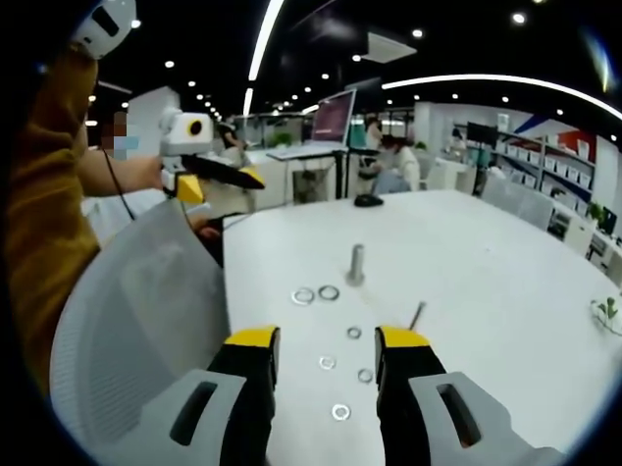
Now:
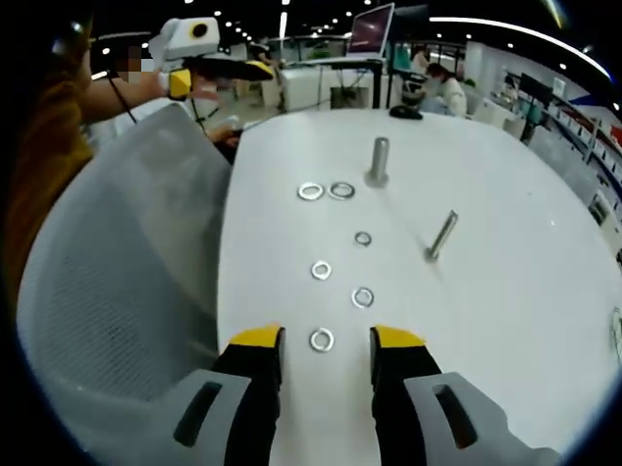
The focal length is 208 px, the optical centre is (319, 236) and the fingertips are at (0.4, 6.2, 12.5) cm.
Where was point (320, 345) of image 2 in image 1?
[340, 416]
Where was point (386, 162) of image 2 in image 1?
[362, 264]
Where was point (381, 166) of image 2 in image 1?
[358, 268]
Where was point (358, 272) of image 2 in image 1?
[356, 358]
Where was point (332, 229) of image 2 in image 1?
[326, 328]
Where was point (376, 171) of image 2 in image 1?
[354, 272]
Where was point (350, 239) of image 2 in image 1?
[344, 335]
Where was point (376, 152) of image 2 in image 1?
[354, 258]
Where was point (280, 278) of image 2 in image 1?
[294, 372]
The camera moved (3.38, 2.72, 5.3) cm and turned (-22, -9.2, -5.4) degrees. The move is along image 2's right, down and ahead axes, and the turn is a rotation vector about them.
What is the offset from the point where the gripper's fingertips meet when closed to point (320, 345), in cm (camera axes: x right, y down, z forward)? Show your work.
In image 1: (340, 416)
Lens distortion: significant, but it mostly cancels in the depth
Corrected for the turn = (340, 416) rotated by (22, 9.2, 5.4) degrees = (356, 311)
Disparity in x = 356 - 320 = 36 px
Pixels from centre = 356 - 319 = 37 px
Depth = (focal length * move right - pixels from centre * move ahead) / disparity = (208 * 3.38 - 37 * 5.3) / 36 = (703.04 - 196.1) / 36 = 506.94 / 36 = 14.1 cm
Right of the camera: about 0.1 cm
Down from the camera: about 8.2 cm
From the fingertips = (right, down, depth) - fingertips = (0.1, 8.2, 14.1) - (0.4, 6.2, 12.5) = (-0.3, 2.0, 1.6) cm
Would the fingertips close on that exact spot? no
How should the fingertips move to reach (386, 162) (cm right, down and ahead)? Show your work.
In image 1: (362, 264)
Lens distortion: too large to triangulate
Depth: about 24.7 cm
Right of the camera: about 8.6 cm
Down from the camera: about -9.6 cm
From the fingertips = (right, down, depth) - fingertips = (8.6, -9.6, 24.7) - (0.4, 6.2, 12.5) = (8.2, -15.8, 12.2) cm
Would the fingertips close on that exact spot? no
